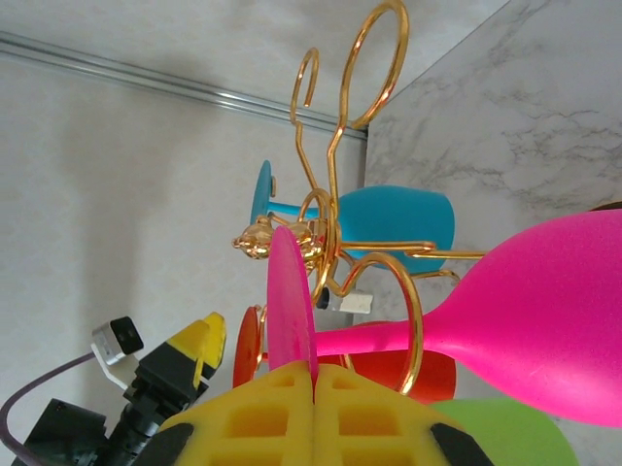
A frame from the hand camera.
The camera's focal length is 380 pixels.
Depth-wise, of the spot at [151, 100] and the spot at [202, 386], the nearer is the spot at [202, 386].
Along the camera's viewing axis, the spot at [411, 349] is 12.3 centimetres out.
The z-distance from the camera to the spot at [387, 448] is 5.8 centimetres.
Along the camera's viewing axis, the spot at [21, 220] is 70.1 centimetres out.
